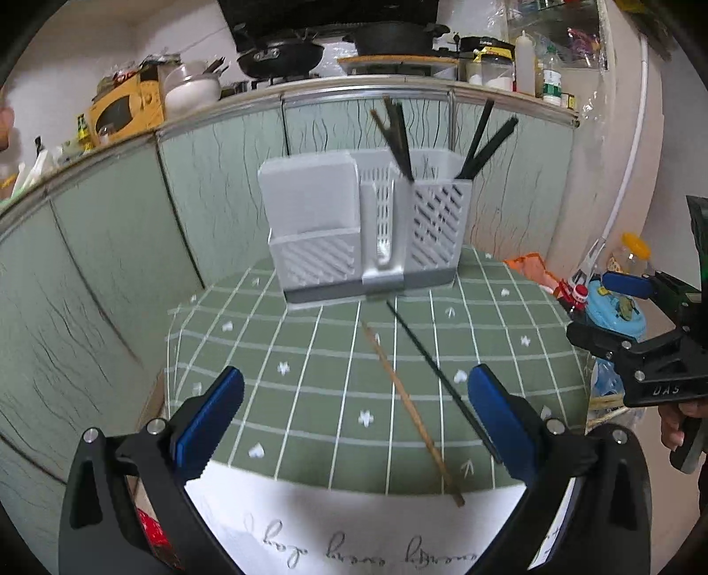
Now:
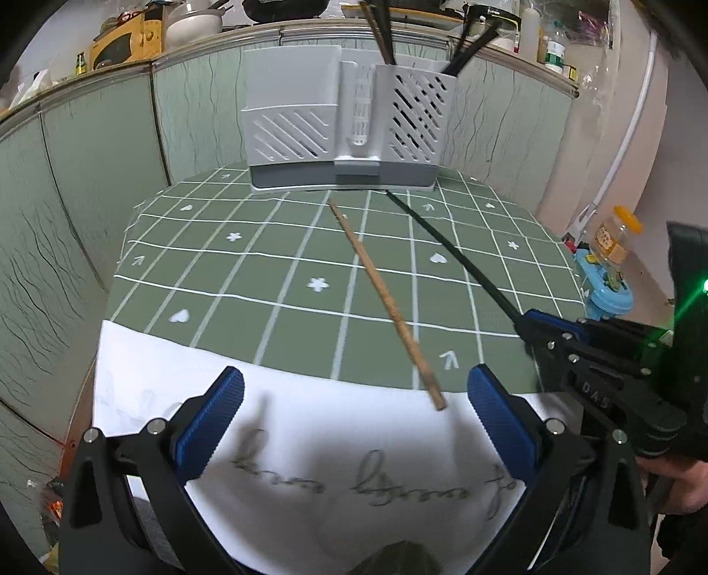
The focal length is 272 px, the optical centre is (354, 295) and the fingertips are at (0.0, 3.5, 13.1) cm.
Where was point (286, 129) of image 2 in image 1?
[315, 255]
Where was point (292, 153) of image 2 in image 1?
[322, 276]
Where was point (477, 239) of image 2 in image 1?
[493, 344]
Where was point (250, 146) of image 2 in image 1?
[282, 272]
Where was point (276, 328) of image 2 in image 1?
[337, 457]
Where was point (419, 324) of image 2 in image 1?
[445, 443]
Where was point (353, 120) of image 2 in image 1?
[377, 240]
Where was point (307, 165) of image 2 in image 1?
[336, 284]
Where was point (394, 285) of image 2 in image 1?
[425, 412]
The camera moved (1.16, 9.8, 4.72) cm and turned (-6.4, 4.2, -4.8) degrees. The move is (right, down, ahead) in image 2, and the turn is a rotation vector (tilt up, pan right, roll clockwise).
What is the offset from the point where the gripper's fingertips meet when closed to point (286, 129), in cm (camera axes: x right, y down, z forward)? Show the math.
Same point in image 1: (315, 255)
Lens distortion: too large to triangulate
Estimated depth ~ 25.2 cm
Right of the camera ~ -7.4 cm
Down from the camera ~ -18.1 cm
Offset = (right, down, depth) - fingertips = (-7.4, -18.1, 25.2) - (0.0, 3.5, 13.1) = (-7.4, -21.6, 12.1) cm
Would closing now pinch that exact spot? no
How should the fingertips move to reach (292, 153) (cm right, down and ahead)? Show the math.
Same point in image 1: (322, 276)
Lens distortion: too large to triangulate
Estimated depth ~ 27.5 cm
Right of the camera ~ -7.1 cm
Down from the camera ~ -16.2 cm
Offset = (right, down, depth) - fingertips = (-7.1, -16.2, 27.5) - (0.0, 3.5, 13.1) = (-7.1, -19.7, 14.4) cm
Would closing now pinch that exact spot? no
